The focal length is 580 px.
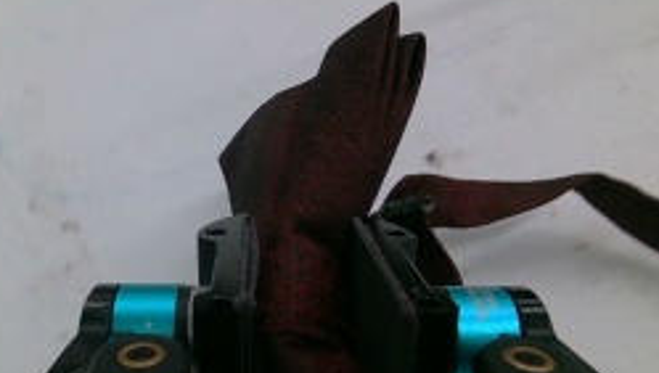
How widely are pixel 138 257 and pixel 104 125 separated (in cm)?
5.8

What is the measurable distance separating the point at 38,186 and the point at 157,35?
0.281 ft

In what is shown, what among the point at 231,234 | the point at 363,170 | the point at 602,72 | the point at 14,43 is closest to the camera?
the point at 231,234

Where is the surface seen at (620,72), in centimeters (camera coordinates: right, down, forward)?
(10.8, -4.2, 23.8)

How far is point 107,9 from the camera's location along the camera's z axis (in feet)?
0.770

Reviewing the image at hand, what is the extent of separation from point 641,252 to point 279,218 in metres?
0.118

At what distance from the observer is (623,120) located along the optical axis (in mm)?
219

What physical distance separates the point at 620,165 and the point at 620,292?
52mm

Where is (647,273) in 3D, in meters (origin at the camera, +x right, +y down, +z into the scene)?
(0.088, 0.025, 0.174)

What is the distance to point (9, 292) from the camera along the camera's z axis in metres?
0.141

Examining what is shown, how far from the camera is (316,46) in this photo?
0.231m

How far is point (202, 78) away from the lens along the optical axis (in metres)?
0.210

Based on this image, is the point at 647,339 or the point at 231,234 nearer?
the point at 231,234

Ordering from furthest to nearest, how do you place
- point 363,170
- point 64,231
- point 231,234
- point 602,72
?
1. point 602,72
2. point 64,231
3. point 363,170
4. point 231,234

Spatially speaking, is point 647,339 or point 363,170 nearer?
point 363,170

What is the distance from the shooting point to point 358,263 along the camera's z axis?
0.100 metres

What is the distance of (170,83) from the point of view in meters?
0.207

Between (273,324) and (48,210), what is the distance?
0.101 m

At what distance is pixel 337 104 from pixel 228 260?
54 mm

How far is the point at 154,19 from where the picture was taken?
23.2 cm

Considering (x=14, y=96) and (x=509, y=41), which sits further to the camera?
(x=509, y=41)

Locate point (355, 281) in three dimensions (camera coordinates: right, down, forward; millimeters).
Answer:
(4, 17, 100)

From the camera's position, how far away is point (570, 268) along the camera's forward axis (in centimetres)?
17.1
